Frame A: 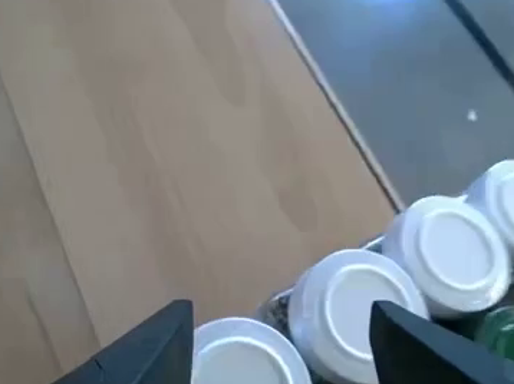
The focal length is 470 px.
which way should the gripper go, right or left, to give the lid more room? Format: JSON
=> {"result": "left"}
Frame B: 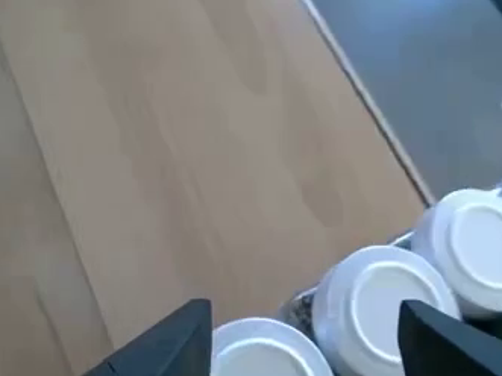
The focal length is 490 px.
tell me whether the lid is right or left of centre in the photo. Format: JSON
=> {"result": "right"}
